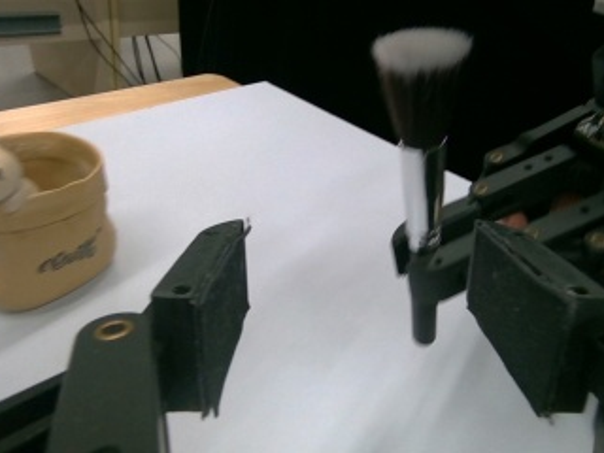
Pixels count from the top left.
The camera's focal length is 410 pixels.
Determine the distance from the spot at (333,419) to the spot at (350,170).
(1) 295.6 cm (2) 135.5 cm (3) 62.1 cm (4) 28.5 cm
4
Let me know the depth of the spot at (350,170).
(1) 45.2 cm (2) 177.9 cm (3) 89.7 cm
1
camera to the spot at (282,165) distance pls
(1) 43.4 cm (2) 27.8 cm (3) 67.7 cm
1
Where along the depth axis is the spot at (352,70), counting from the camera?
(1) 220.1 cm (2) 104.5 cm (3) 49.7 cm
2
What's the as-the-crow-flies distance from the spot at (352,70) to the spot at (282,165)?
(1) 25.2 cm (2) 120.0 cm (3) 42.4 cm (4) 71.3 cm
4
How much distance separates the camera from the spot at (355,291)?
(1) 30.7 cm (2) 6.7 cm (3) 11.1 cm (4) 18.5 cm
1
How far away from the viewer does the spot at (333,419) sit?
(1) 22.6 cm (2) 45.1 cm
1
